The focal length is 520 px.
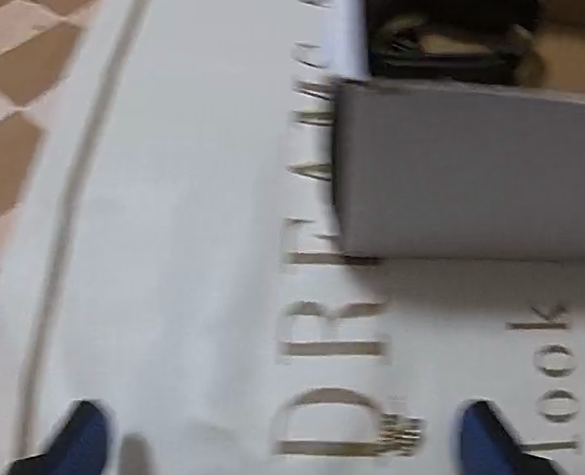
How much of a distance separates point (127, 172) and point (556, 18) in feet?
0.60

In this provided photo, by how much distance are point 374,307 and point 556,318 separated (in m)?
0.05

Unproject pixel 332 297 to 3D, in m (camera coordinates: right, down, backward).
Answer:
(0.011, 0.016, -0.140)

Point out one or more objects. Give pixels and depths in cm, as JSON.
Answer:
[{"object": "small gold earring", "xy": [400, 434], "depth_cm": 12.1}]

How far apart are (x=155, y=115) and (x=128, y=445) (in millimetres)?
112

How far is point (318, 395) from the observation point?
0.13 metres

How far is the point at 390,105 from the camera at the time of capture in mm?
86

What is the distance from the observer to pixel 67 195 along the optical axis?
162 mm

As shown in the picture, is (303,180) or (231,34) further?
(231,34)

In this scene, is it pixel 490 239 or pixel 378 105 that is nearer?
pixel 378 105

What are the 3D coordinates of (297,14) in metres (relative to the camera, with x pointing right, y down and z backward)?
(0.003, -0.092, -0.197)

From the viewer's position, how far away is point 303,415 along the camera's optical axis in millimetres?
125

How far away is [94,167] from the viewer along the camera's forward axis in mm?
167

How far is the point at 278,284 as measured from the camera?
14.3cm

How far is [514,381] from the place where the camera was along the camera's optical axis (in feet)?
0.41

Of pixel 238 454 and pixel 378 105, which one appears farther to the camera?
pixel 238 454

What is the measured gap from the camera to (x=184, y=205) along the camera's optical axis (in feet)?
0.51

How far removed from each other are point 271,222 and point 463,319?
6.2 centimetres
